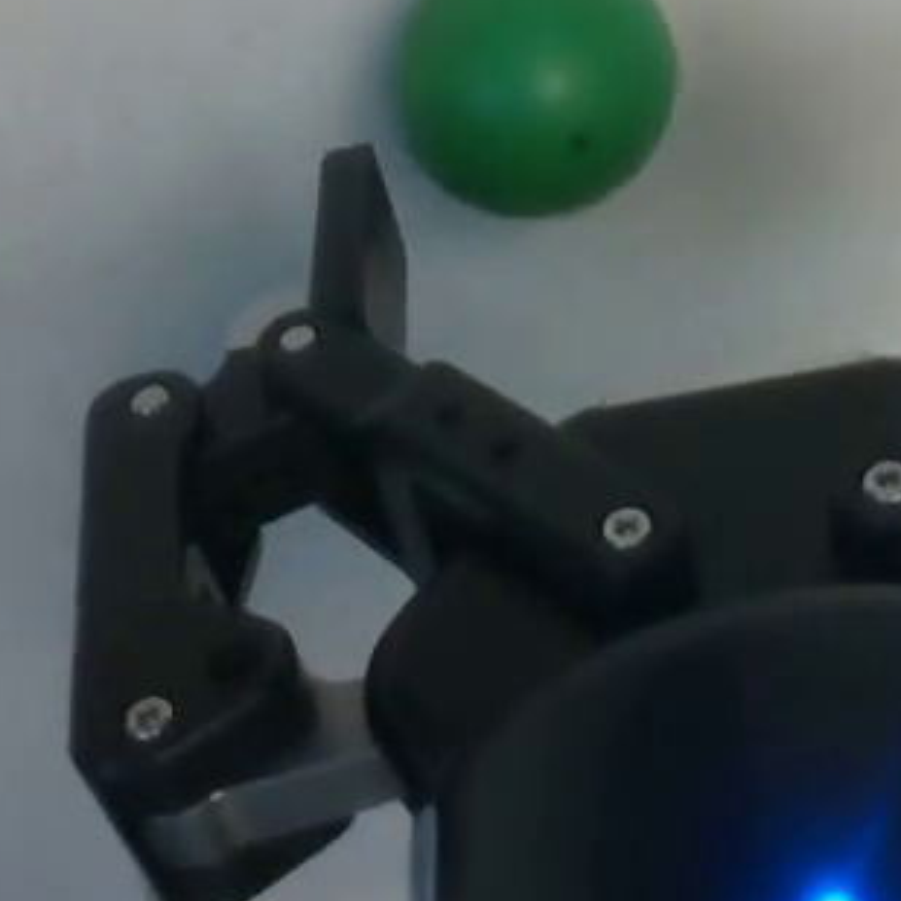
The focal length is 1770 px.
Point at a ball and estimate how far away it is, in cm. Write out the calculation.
Position in the image: (540, 77)
Edges: (398, 117), (672, 35)
Size in the image = √((672 − 398)² + (117 − 35)²) = 286 px
Actual size ≈ 4.3 cm
Distance from the camera = focal length × actual size ÷ size in the image = 1770 × 4.3 ÷ 286 = 26.6 cm
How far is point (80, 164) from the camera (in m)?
0.295
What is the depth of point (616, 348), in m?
0.335
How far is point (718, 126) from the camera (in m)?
0.311
